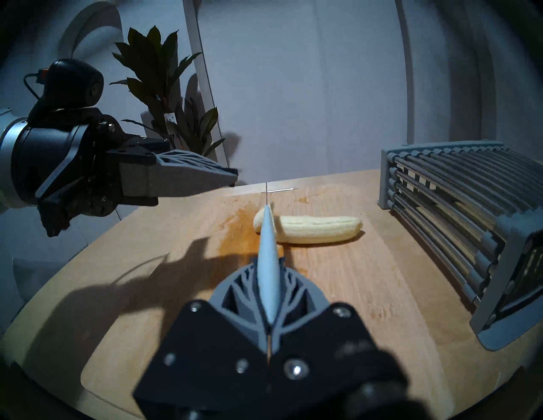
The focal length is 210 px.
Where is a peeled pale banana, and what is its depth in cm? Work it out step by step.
Position in the image: (293, 229)
Edges: (317, 217), (317, 243)
Apparent size = 243 − 217 = 26 px
Physical size ≈ 2.8 cm
Distance from the camera = focal length × physical size ÷ apparent size = 210 × 2.8 ÷ 26 = 22.6 cm
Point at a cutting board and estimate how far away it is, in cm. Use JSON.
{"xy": [355, 271], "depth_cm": 18.0}
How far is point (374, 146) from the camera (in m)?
1.313
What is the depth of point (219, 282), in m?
0.198
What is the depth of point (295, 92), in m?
1.385
